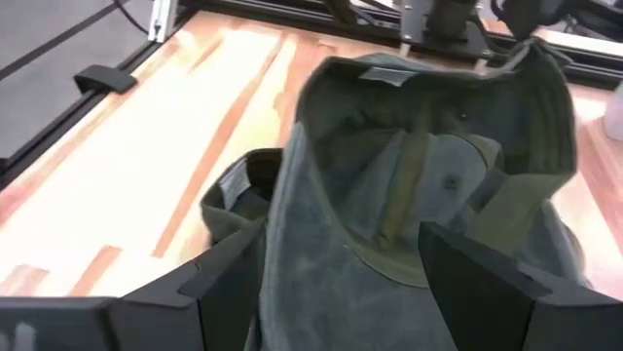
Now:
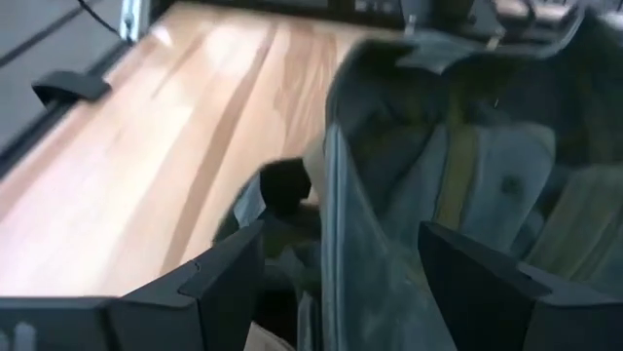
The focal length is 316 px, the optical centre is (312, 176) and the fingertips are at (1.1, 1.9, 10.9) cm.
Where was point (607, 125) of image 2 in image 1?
[545, 141]
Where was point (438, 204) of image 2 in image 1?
[389, 194]
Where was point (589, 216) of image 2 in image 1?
[508, 212]
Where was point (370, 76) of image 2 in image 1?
[340, 86]
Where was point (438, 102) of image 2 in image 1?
[409, 111]
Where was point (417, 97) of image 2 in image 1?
[388, 105]
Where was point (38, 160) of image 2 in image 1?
[74, 138]
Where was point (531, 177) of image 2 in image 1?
[468, 178]
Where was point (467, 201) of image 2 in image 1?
[413, 193]
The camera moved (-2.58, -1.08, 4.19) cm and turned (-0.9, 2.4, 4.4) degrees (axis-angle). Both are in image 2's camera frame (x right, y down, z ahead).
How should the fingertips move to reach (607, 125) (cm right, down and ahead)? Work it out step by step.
Same point in image 1: (545, 141)
Lens distortion: small
With the camera's turn undone = (545, 141) rotated by (0.9, -2.4, -4.4) degrees = (522, 120)
Parallax in x = 522 - 607 = -85 px
Pixels from centre = 522 - 312 = 210 px
Depth = (focal length * move right - pixels from centre * move ahead) / parallax = (316 * (-2.58) - 210 * 4.19) / (-85) = (-815.28 - 879.9) / (-85) = -1695.18 / (-85) = 19.9 cm
Right of the camera ≈ 18.8 cm
Down from the camera ≈ -3.3 cm
Offset = (right, down, depth) - fingertips = (18.8, -3.3, 19.9) - (1.1, 1.9, 10.9) = (17.7, -5.2, 9.0) cm
Between the fingers? no
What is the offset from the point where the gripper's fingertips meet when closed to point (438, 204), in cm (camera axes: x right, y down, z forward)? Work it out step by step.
Same point in image 1: (389, 194)
Lens distortion: small
With the camera's turn undone = (389, 194) rotated by (0.9, -2.4, -4.4) degrees = (376, 183)
Parallax in x = 376 - 438 = -62 px
Pixels from centre = 376 - 312 = 64 px
Depth = (focal length * move right - pixels from centre * move ahead) / parallax = (316 * (-2.58) - 64 * 4.19) / (-62) = (-815.28 - 268.16) / (-62) = -1083.44 / (-62) = 17.5 cm
Right of the camera = (x - centre x) * depth / focal length = (438 - 312) * 17.5 / 316 = 7.0 cm
Down from the camera = (y - centre y) * depth / focal length = (204 - 176) * 17.5 / 316 = 1.6 cm
Offset = (right, down, depth) - fingertips = (7.0, 1.6, 17.5) - (1.1, 1.9, 10.9) = (5.9, -0.3, 6.6) cm
Between the fingers? no
